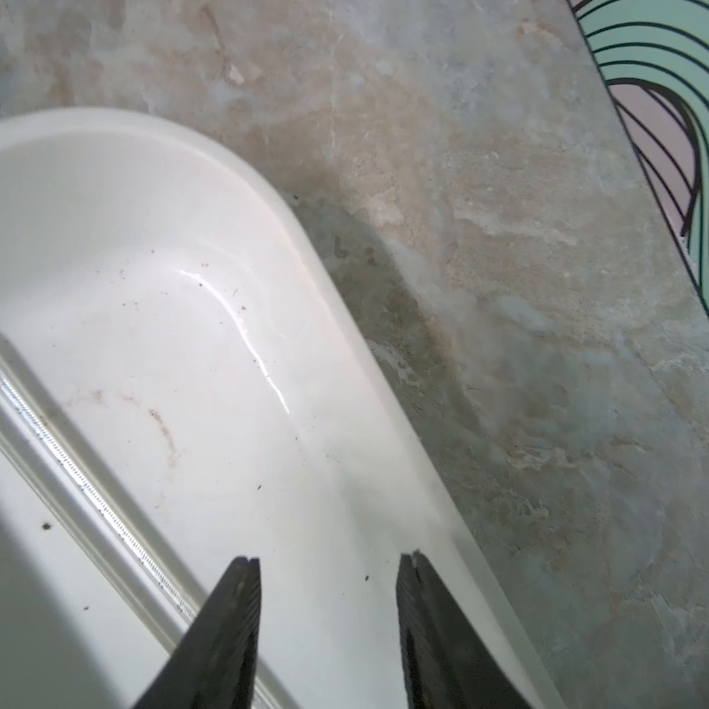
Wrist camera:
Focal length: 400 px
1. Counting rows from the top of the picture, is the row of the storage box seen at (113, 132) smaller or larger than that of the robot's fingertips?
The row number is smaller for the storage box seen at (113, 132).
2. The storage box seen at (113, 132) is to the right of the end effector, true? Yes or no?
No.
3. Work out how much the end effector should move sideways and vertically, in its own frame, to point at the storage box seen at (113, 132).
Move the gripper 2.2 in left and 3.5 in up.
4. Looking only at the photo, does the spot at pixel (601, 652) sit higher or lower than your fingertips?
The spot at pixel (601, 652) is lower in the photo.
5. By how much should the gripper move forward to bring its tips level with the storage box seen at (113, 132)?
Around 2.2 in forward.
